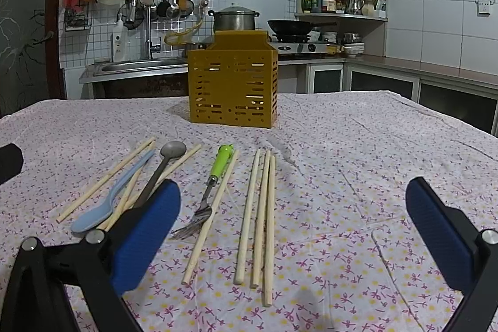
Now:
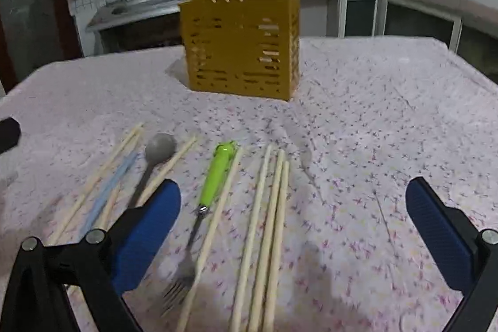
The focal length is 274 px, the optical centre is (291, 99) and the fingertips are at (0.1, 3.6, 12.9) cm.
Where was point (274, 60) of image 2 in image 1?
[259, 96]
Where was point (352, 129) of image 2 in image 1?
[320, 140]
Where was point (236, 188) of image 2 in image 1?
[236, 170]
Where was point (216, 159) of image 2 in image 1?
[220, 154]
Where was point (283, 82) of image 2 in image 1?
[266, 113]
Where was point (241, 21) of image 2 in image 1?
[235, 65]
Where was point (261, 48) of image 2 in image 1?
[250, 87]
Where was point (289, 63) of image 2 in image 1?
[271, 100]
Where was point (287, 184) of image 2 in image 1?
[275, 168]
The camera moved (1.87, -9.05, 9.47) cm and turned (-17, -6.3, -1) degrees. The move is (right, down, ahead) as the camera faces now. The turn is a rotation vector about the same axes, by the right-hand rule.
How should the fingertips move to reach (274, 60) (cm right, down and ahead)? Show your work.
Match in image 1: (259, 96)
Lens distortion: small
Without the rotation = (259, 96) rotated by (17, 6.3, 1) degrees = (289, 12)
Disparity in y = 12 - 60 = -48 px
Pixels from centre = 12 - 99 = -87 px
Depth = (focal length * move down - pixels from centre * move ahead) / disparity = (274 * (-9.05) - (-87) * 9.47) / (-48) = (-2479.7 - (-823.89)) / (-48) = -1655.81 / (-48) = 34.5 cm
Right of the camera = (x - centre x) * depth / focal length = (274 - 291) * 34.5 / 274 = -2.1 cm
Down from the camera = (y - centre y) * depth / focal length = (60 - 99) * 34.5 / 274 = -4.9 cm
From the fingertips = (right, down, depth) - fingertips = (-2.1, -4.9, 34.5) - (0.1, 3.6, 12.9) = (-2.2, -8.5, 21.6) cm
Is that point where the fingertips would close? no
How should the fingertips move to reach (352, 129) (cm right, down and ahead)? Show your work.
Match in image 1: (320, 140)
Lens distortion: small
Without the rotation = (320, 140) rotated by (17, 6.3, 1) degrees = (351, 59)
Disparity in y = 59 - 129 = -70 px
Pixels from centre = 59 - 99 = -40 px
Depth = (focal length * move down - pixels from centre * move ahead) / disparity = (274 * (-9.05) - (-40) * 9.47) / (-70) = (-2479.7 - (-378.8)) / (-70) = -2100.9 / (-70) = 30.0 cm
Right of the camera = (x - centre x) * depth / focal length = (352 - 291) * 30.0 / 274 = 6.7 cm
Down from the camera = (y - centre y) * depth / focal length = (129 - 99) * 30.0 / 274 = 3.3 cm
From the fingertips = (right, down, depth) - fingertips = (6.7, 3.3, 30.0) - (0.1, 3.6, 12.9) = (6.6, -0.3, 17.1) cm
Is that point where the fingertips would close? no
